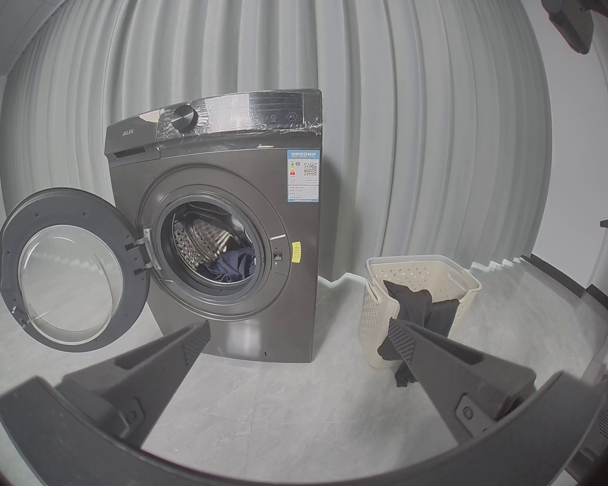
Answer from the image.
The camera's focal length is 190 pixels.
viewer distance to the surface at column 458, row 274: 61.5 centimetres
Distance (the surface at column 312, row 114, the surface at column 282, row 270): 36.7 centimetres
camera-to-surface at column 252, row 388 distance: 55.8 centimetres
the surface at column 282, row 270 depth estimate: 48.2 centimetres
the surface at column 181, row 173 depth value: 38.2 centimetres
